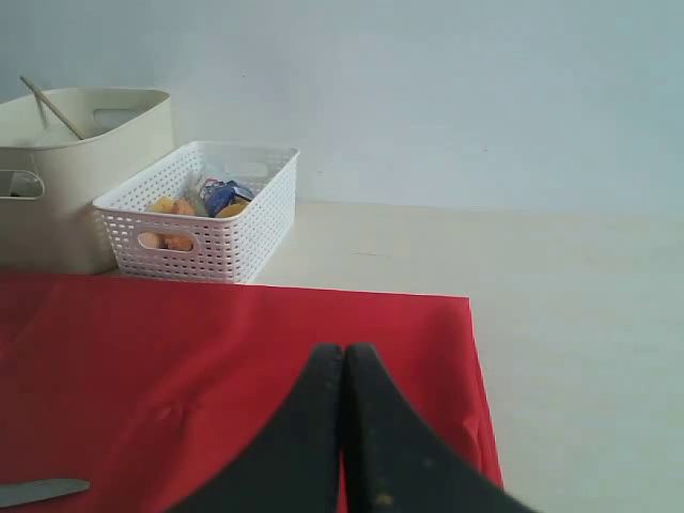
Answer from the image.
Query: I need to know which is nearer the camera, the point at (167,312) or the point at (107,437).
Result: The point at (107,437)
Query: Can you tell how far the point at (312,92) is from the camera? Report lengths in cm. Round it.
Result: Approx. 64 centimeters
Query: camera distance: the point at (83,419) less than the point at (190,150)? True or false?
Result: True
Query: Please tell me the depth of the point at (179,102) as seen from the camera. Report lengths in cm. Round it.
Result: Approx. 68 centimeters
